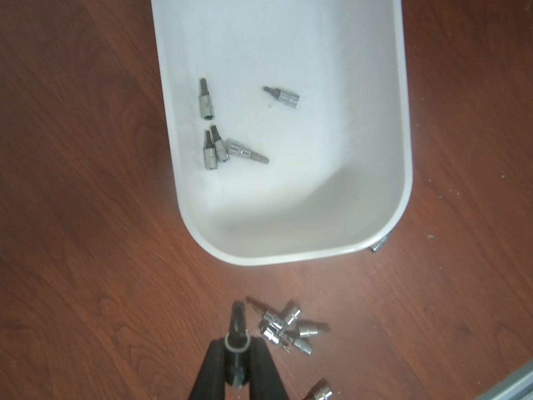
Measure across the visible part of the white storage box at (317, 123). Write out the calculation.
Physical size: about 17.9 cm
Edge pixels: (168, 135), (408, 117)
Apparent size = sqrt((408 - 168)^2 + (135 - 117)^2) = 241 px
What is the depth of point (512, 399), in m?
0.23
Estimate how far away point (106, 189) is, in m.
0.24
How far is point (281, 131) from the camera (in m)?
0.23
